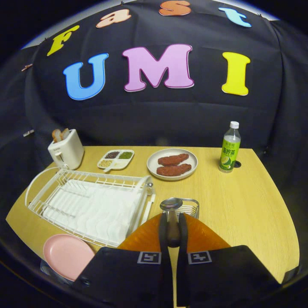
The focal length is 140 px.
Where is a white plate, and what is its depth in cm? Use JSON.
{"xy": [153, 165], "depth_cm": 55.8}
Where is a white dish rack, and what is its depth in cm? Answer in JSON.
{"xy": [91, 201], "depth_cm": 37.8}
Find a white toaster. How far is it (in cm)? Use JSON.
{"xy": [66, 150], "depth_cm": 48.0}
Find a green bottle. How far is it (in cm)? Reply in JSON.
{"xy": [230, 148], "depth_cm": 45.0}
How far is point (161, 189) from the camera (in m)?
0.45
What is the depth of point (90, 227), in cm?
29.3
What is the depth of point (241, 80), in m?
0.55
